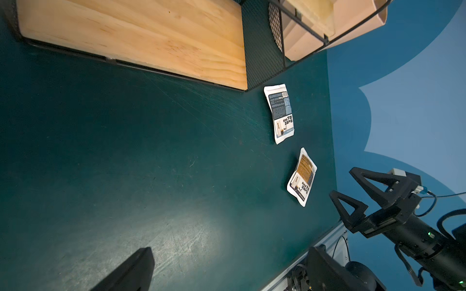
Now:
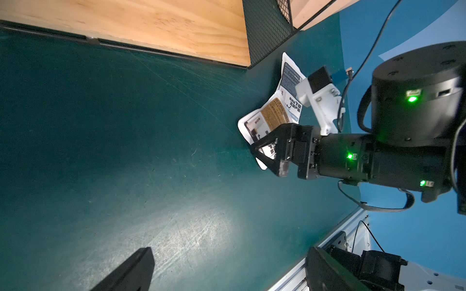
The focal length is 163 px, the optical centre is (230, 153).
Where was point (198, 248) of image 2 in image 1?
[190, 254]
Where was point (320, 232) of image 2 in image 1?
[303, 245]
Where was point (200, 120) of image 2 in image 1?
[199, 135]
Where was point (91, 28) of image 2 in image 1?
[112, 50]
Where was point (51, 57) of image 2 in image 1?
[74, 73]
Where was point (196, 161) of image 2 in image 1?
[193, 172]
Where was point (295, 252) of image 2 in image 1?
[278, 262]
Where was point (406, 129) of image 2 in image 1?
moved
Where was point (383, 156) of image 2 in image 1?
moved
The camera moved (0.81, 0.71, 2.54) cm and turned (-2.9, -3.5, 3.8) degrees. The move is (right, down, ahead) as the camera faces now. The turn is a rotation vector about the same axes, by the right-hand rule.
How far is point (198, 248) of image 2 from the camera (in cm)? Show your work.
Match in image 1: (190, 254)
Lens distortion: small, but non-square pixels can throw off triangulation
Estimated depth ≈ 23.1 cm
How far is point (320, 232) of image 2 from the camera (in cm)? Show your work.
Match in image 1: (303, 245)
Lens distortion: small, but non-square pixels can throw off triangulation
Estimated depth ≈ 41.0 cm
